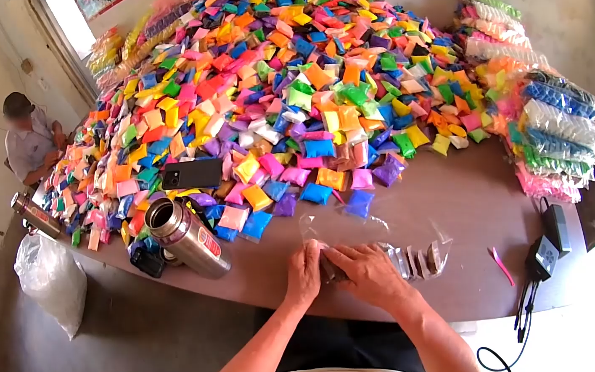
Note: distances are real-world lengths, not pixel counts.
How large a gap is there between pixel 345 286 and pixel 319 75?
0.519 metres

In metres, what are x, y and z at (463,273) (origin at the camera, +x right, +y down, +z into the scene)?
(0.356, 0.176, 0.438)

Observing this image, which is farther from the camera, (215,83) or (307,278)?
(215,83)

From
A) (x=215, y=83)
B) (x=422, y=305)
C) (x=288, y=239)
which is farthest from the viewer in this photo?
(x=215, y=83)

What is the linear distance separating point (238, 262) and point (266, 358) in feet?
0.710

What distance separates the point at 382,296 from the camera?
1.151 feet

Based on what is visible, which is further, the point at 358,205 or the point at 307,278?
the point at 358,205

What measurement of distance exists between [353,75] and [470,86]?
428mm

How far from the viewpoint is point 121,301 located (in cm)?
108.2

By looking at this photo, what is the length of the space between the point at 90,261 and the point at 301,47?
1.796m

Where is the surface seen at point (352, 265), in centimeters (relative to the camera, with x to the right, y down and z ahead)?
(8.8, 12.3, 38.6)

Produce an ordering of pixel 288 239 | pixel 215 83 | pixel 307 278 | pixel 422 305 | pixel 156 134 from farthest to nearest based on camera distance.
pixel 215 83
pixel 156 134
pixel 288 239
pixel 307 278
pixel 422 305

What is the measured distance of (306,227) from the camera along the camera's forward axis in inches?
16.93

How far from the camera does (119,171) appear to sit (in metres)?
0.600

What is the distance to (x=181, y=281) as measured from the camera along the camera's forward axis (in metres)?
0.493

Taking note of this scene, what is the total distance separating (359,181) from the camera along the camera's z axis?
1.910 feet

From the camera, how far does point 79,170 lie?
0.703 meters

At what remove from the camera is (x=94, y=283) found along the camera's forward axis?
3.889 feet

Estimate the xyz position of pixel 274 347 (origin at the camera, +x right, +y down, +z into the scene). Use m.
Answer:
(-0.033, 0.268, 0.366)

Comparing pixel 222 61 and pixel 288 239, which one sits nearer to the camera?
pixel 288 239

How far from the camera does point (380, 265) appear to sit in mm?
377

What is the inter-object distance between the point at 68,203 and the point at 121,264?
440mm

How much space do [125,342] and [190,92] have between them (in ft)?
4.300
